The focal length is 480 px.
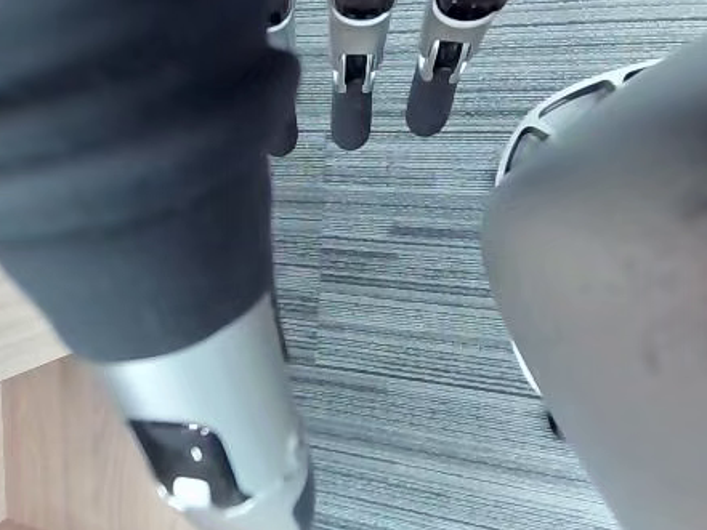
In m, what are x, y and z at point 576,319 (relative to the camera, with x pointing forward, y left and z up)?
(0.119, -0.050, -0.012)

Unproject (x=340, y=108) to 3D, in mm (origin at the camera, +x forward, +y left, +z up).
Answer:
(196, 6, 63)

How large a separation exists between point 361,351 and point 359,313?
54 millimetres

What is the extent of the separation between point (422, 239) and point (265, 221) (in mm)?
593

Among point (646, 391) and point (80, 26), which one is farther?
point (646, 391)

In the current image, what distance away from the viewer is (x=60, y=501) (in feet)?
2.339

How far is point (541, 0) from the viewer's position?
58.5 cm

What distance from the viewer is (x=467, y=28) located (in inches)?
5.76

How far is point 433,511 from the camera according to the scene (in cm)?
69.1

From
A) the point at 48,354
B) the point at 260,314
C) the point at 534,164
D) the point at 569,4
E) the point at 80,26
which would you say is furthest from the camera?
the point at 569,4

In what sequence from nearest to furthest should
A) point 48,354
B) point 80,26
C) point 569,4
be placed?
1. point 80,26
2. point 48,354
3. point 569,4

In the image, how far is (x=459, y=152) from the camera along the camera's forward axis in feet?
2.051

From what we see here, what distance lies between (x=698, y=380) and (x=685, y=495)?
1.06 inches

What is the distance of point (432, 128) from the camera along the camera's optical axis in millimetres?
209

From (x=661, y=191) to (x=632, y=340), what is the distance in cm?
3.0

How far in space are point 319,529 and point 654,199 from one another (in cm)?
75.1

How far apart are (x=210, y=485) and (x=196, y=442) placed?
1.0 cm

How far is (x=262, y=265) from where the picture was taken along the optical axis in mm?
60

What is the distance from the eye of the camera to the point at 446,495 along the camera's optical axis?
0.684 meters

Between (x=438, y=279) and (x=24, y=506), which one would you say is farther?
(x=24, y=506)

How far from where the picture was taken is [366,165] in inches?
25.50

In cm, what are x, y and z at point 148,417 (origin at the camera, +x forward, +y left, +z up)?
(5.8, 2.5, -1.9)

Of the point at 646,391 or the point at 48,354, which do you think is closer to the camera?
the point at 646,391
